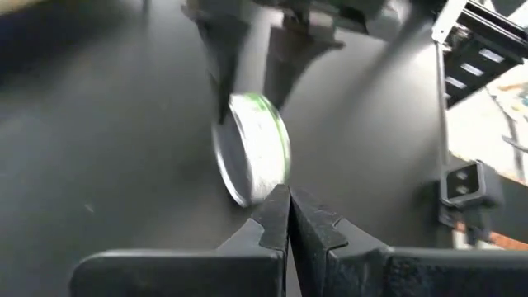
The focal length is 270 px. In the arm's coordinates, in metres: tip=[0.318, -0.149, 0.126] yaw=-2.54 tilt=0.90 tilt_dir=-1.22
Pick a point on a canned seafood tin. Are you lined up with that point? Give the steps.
Canned seafood tin: pixel (250, 136)
Going straight down, the gripper lands at: (230, 250)
Offset right in the picture ≈ -0.008 m, ignoring height (the point only appears right of the landing spot because of the viewpoint)
Offset up in the picture ≈ 0.052 m
Picture right, in the arm's axes = (cos(yaw), sin(yaw)) = (cos(-2.54), sin(-2.54)) = (-0.824, -0.566)
Picture up, in the arm's axes = (-sin(yaw), cos(yaw)) = (0.566, -0.824)
Move = offset right × picture right + offset up × picture up = -0.008 × (-0.824, -0.566) + 0.052 × (0.566, -0.824) = (0.036, -0.038) m
Goal = tip + move = (0.318, -0.149) + (0.036, -0.038) = (0.354, -0.187) m
Distance to move = √(0.036² + (-0.038)²) = 0.052 m
Lined up (within 0.02 m)? 0.052 ≥ 0.02, so no
